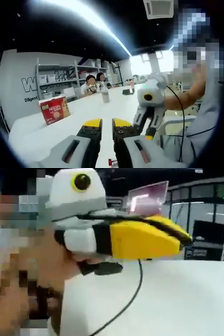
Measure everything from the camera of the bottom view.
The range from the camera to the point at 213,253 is 212.4 cm.
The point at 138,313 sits 25.8 cm from the camera.
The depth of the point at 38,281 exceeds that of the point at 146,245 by 9.2 cm.
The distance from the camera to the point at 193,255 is 206.7 cm.
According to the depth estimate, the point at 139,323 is 22.7 cm from the camera.
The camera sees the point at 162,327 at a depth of 21.3 cm.
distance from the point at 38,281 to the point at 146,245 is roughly 16.2 cm
